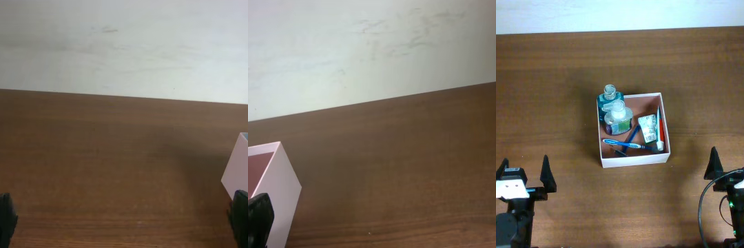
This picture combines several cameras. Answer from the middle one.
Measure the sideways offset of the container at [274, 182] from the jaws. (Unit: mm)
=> left: 130 mm
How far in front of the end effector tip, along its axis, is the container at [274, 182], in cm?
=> about 14.5 cm
